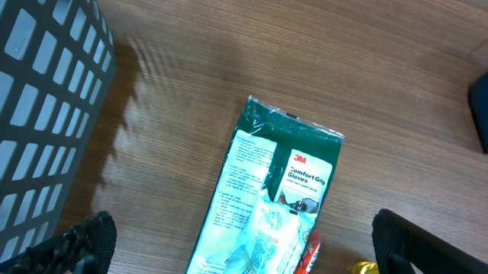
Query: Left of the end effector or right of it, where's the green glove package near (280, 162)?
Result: Right
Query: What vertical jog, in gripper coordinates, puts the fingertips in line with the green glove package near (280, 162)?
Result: Down 8.7 cm
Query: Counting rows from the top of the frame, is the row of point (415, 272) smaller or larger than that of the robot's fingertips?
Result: Larger
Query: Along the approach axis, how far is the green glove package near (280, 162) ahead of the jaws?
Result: Approx. 18.6 cm
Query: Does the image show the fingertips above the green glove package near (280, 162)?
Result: No
